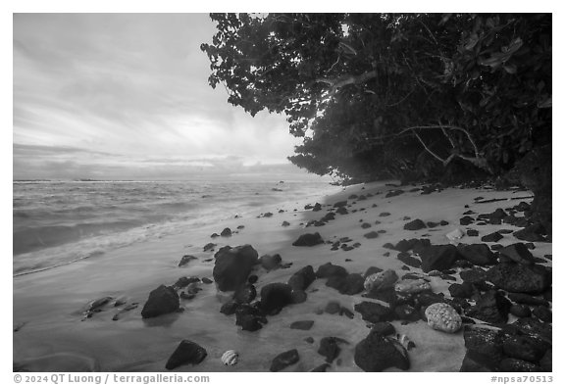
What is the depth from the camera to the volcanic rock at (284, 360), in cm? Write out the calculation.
Opposite edges: (269, 369), (299, 355)
Physical size across the line of sight ~ 30.8 cm
Size in pixels = sqrt((299 - 269)**2 + (369 - 355)**2) = 33 px
Focal length ~ 260 px
Distance = focal length * physical size / size in pixels = 260 * 30.8 / 33 = 242.7 cm
